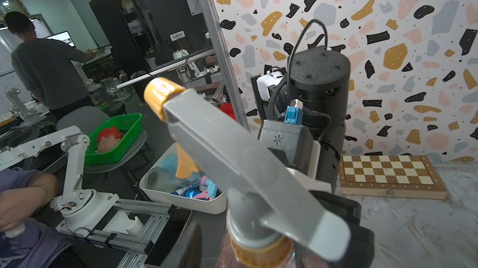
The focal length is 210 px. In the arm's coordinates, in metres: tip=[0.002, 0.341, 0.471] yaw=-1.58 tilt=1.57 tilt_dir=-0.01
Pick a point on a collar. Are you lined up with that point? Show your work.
Collar: pixel (261, 252)
Where the gripper would land if lowered vertically: (249, 230)
Offset right in the image: about 0.005 m
Offset up in the image: about -0.012 m
Image right, in the arm's axes = (cos(yaw), sin(yaw)) = (cos(-1.58), sin(-1.58)) = (-0.009, -1.000)
Image up, in the arm's axes = (-sin(yaw), cos(yaw)) = (1.000, -0.009)
Move = offset right * image right + offset up * image up = 0.005 * (-0.009, -1.000) + (-0.012) * (1.000, -0.009) = (-0.012, -0.005) m
Target = tip + move = (0.002, 0.341) + (-0.012, -0.005) = (-0.010, 0.336) m
Length of the move = sqrt((-0.012)^2 + (-0.005)^2) = 0.013 m
Lined up (within 0.02 m)? 0.013 < 0.02, so yes
